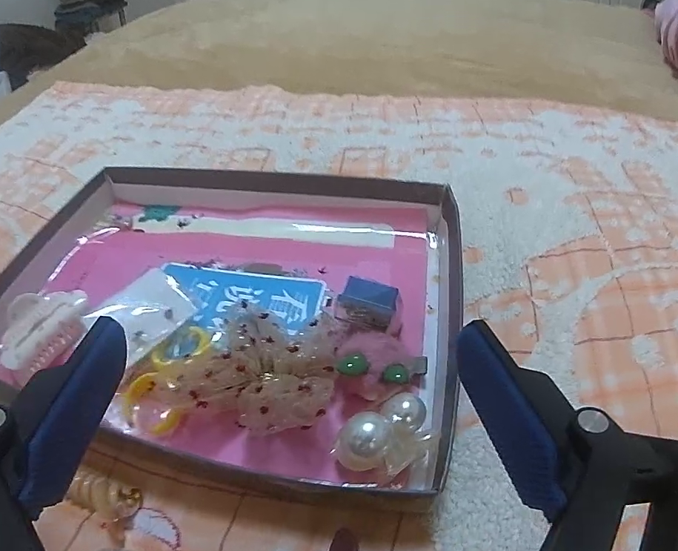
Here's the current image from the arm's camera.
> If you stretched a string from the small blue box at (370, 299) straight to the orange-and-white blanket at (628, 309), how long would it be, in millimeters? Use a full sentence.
Between the small blue box at (370, 299) and the orange-and-white blanket at (628, 309), the distance is 186 millimeters.
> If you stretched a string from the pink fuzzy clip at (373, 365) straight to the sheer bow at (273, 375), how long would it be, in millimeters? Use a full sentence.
Between the pink fuzzy clip at (373, 365) and the sheer bow at (273, 375), the distance is 49 millimeters.
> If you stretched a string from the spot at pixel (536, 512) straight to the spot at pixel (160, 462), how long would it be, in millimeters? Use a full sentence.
Between the spot at pixel (536, 512) and the spot at pixel (160, 462), the distance is 185 millimeters.
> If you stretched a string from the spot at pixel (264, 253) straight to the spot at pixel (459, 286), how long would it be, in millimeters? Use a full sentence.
Between the spot at pixel (264, 253) and the spot at pixel (459, 286), the distance is 148 millimeters.
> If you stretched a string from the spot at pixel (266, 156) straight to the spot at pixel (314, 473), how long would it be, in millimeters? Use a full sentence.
Between the spot at pixel (266, 156) and the spot at pixel (314, 473), the distance is 311 millimeters.
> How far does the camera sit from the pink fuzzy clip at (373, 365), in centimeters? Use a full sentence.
In this image, the depth of the pink fuzzy clip at (373, 365) is roughly 22.4 centimeters.
